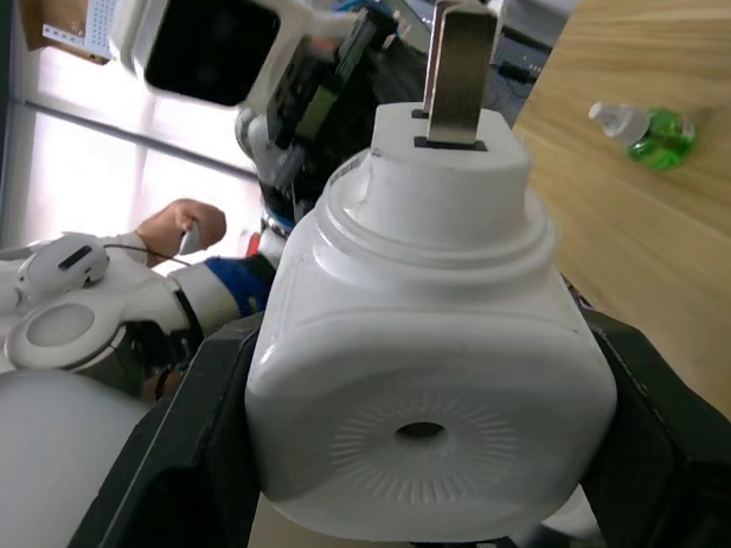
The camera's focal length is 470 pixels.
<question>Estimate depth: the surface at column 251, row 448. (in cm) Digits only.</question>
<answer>7.4</answer>
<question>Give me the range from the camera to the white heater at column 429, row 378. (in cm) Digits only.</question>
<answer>6.5</answer>
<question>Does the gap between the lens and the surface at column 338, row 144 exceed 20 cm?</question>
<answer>no</answer>
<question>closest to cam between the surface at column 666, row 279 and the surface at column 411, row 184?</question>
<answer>surface at column 411, row 184</answer>
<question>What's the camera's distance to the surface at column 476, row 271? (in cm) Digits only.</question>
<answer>6.4</answer>
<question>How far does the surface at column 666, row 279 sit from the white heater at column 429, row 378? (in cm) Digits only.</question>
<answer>34.9</answer>
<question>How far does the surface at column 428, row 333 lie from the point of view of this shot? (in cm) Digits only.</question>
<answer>6.2</answer>
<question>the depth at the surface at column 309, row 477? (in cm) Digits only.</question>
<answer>7.7</answer>
